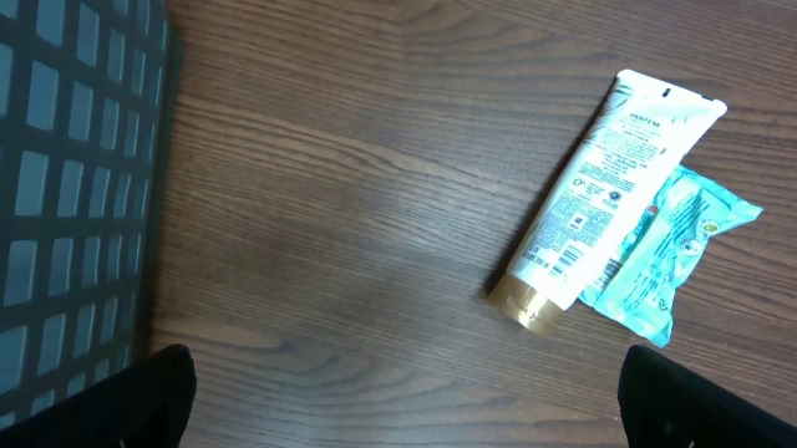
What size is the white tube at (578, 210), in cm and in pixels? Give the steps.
Actual span ≈ 20.8 cm
Endpoints: (502, 309), (677, 85)
Span in the image = √((677 − 502)² + (309 − 85)²) = 284 px
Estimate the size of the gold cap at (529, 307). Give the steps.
Actual span ≈ 4.6 cm
Endpoints: (497, 286), (555, 325)
Span in the image = √((555 − 497)² + (325 − 286)²) = 70 px
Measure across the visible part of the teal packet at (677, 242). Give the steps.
Actual span ≈ 11.8 cm
Endpoints: (621, 322), (719, 184)
Span in the image = √((719 − 621)² + (322 − 184)²) = 169 px
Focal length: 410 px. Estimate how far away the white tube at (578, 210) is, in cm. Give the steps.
Distance from the camera = focal length × actual span ÷ span in the image = 410 × 20.8 ÷ 284 = 30.0 cm
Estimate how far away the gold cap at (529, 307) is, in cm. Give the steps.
Distance from the camera = focal length × actual span ÷ span in the image = 410 × 4.6 ÷ 70 = 26.9 cm
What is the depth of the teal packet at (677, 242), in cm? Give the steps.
Distance from the camera = focal length × actual span ÷ span in the image = 410 × 11.8 ÷ 169 = 28.6 cm
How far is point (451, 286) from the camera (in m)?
0.31
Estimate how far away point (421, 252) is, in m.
0.31
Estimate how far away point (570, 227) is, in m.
0.28
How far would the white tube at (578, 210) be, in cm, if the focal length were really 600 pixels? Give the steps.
Distance from the camera = focal length × actual span ÷ span in the image = 600 × 20.8 ÷ 284 = 43.9 cm
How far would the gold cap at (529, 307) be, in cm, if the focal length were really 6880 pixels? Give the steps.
Distance from the camera = focal length × actual span ÷ span in the image = 6880 × 4.6 ÷ 70 = 452.1 cm
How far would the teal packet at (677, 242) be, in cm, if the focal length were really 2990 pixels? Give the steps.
Distance from the camera = focal length × actual span ÷ span in the image = 2990 × 11.8 ÷ 169 = 208.8 cm
